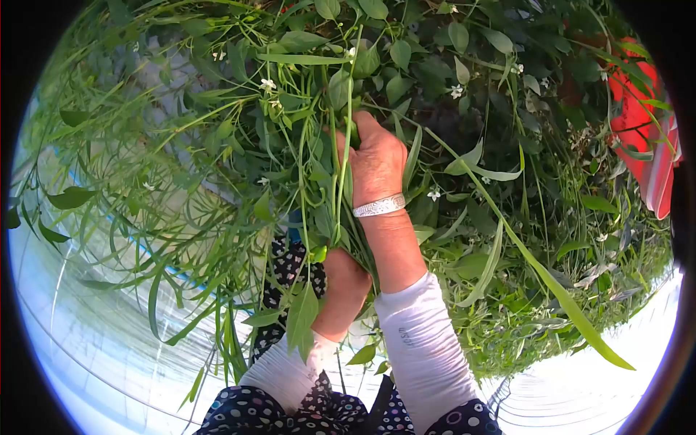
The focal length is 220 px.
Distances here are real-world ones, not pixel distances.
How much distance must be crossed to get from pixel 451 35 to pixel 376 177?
0.611 ft

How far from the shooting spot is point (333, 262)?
27.6cm

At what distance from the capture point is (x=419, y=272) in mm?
211

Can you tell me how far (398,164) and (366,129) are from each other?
4.8 cm

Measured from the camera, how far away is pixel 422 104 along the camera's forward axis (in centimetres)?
40.1

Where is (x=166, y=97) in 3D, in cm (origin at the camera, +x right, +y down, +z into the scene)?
(-44.0, -29.1, 33.5)

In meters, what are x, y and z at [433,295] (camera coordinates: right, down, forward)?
(0.086, 0.078, 0.207)

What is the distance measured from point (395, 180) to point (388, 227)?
0.049 meters

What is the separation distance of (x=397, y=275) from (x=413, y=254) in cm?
2.6

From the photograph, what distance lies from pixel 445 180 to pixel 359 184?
254mm

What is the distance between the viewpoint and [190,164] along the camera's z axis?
1.548 feet

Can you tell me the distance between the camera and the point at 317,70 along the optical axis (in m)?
0.220

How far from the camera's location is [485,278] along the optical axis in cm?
14.0

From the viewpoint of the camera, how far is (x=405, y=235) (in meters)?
0.211

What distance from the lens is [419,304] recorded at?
196 mm

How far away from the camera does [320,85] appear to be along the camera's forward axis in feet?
0.721

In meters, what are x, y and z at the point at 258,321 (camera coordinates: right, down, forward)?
(-0.111, 0.125, 0.235)
